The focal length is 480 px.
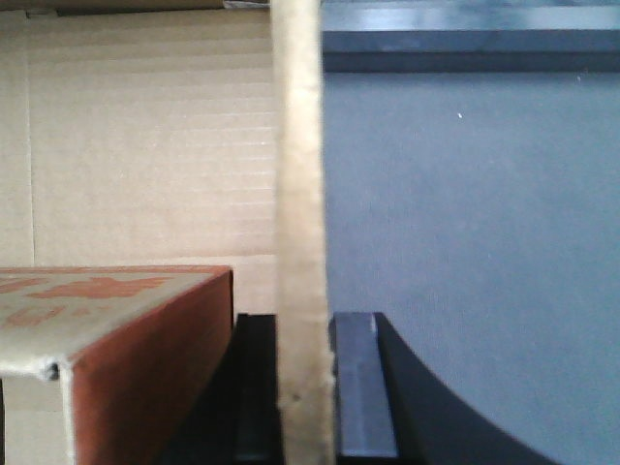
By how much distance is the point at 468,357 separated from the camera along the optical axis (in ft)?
1.582

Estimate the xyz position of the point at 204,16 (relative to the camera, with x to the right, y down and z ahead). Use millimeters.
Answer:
(-58, -112, 270)

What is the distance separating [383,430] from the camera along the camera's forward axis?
75mm

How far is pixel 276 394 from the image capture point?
80 millimetres

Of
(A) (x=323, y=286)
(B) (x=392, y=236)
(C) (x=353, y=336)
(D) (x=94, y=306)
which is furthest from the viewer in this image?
(B) (x=392, y=236)

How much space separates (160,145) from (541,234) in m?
0.450

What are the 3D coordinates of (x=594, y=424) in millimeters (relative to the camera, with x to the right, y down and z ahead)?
(263, 192, 446)

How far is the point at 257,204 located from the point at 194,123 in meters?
0.057

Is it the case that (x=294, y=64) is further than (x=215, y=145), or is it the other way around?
(x=215, y=145)

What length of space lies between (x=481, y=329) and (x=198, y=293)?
1.310 ft

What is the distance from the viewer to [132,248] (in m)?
0.260

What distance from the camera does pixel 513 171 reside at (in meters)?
0.594

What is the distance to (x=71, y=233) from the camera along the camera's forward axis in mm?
262

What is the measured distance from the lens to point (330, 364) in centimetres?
7.5

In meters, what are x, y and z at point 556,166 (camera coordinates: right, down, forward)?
(0.305, -0.063, 0.598)

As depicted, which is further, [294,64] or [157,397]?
[157,397]

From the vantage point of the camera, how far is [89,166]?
10.46 inches

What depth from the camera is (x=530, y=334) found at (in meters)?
0.487

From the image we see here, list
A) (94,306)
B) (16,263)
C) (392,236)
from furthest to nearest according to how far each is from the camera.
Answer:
1. (392,236)
2. (16,263)
3. (94,306)

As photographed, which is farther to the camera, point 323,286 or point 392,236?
point 392,236

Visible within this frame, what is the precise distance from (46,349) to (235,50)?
20.9cm

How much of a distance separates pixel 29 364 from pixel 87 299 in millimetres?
58

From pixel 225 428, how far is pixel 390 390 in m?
0.028
